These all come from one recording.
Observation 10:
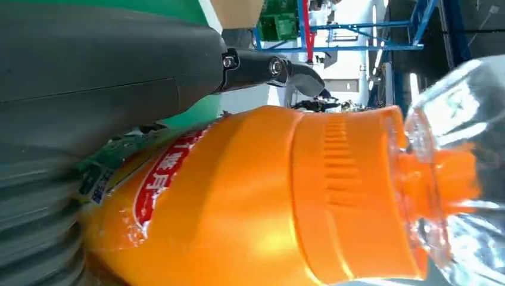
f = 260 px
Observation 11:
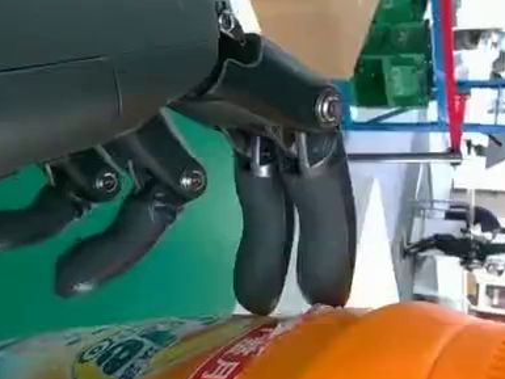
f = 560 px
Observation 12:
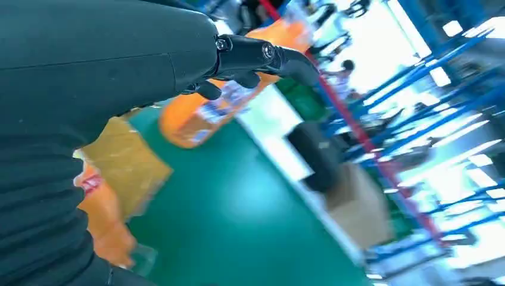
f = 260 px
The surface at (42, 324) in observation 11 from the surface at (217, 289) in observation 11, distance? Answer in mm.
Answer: 337
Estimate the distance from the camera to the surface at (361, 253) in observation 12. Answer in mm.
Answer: 905
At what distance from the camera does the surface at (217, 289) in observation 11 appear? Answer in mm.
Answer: 782
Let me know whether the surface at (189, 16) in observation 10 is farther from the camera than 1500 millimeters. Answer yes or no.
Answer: No.
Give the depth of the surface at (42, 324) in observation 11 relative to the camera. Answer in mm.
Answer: 470
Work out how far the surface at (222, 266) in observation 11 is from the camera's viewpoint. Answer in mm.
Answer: 788
